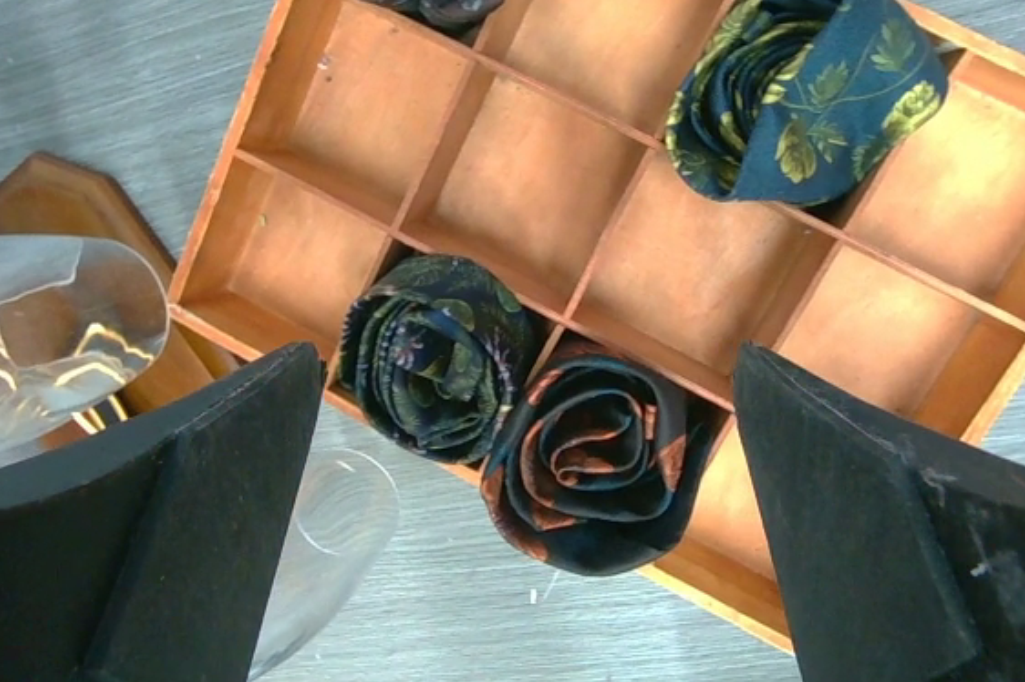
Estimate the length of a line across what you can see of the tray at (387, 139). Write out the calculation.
Real span ~ 34.3 cm
Edge pixels: (267, 32), (1006, 401)
Span in the image = sqrt((1006 - 267)**2 + (401 - 32)**2) = 826 px
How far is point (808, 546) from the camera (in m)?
0.110
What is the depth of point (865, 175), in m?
0.288
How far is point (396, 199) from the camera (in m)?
0.358
